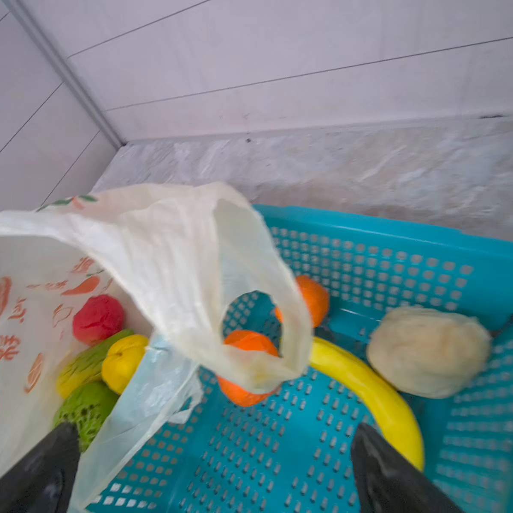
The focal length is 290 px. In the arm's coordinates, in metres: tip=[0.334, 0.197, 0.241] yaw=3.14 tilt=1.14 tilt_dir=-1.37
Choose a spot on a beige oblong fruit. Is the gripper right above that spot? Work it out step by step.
Beige oblong fruit: at (427, 351)
Where the gripper would land: (314, 472)
Error right in the picture ≈ 0.106 m
Error up in the picture ≈ 0.064 m
Picture right, in the arm's axes = (cos(yaw), sin(yaw)) = (cos(3.14), sin(3.14)) = (-1.000, 0.002)
Picture up, in the arm's axes = (-sin(yaw), cos(yaw)) = (-0.002, -1.000)
Move = error right × picture right + error up × picture up = 0.106 × (-1.000, 0.002) + 0.064 × (-0.002, -1.000) = (-0.106, -0.064) m
Target = tip + move = (0.334, 0.197) + (-0.106, -0.064) = (0.228, 0.133) m
Distance to move = √((-0.106)² + (-0.064)²) = 0.124 m
Lined up (within 0.02 m)? 0.124 ≥ 0.02, so no
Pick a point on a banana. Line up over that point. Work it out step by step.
Banana: at (374, 390)
Where the gripper would land: (314, 472)
Error right in the picture ≈ 0.065 m
Error up in the picture ≈ 0.051 m
Picture right, in the arm's axes = (cos(yaw), sin(yaw)) = (cos(3.14), sin(3.14)) = (-1.000, 0.002)
Picture up, in the arm's axes = (-sin(yaw), cos(yaw)) = (-0.002, -1.000)
Move = error right × picture right + error up × picture up = 0.065 × (-1.000, 0.002) + 0.051 × (-0.002, -1.000) = (-0.065, -0.051) m
Target = tip + move = (0.334, 0.197) + (-0.065, -0.051) = (0.269, 0.146) m
Distance to move = √((-0.065)² + (-0.051)²) = 0.083 m
Lined up before moving (within 0.02 m)? 0.083 ≥ 0.02, so no
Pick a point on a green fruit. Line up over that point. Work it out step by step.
Green fruit: at (85, 408)
Where the gripper would land: (314, 472)
Error right in the picture ≈ -0.231 m
Error up in the picture ≈ 0.062 m
Picture right, in the arm's axes = (cos(yaw), sin(yaw)) = (cos(3.14), sin(3.14)) = (-1.000, 0.002)
Picture up, in the arm's axes = (-sin(yaw), cos(yaw)) = (-0.002, -1.000)
Move = error right × picture right + error up × picture up = -0.231 × (-1.000, 0.002) + 0.062 × (-0.002, -1.000) = (0.231, -0.062) m
Target = tip + move = (0.334, 0.197) + (0.231, -0.062) = (0.565, 0.135) m
Distance to move = √(0.231² + (-0.062)²) = 0.239 m
Lined up before moving (within 0.02 m)? 0.239 ≥ 0.02, so no
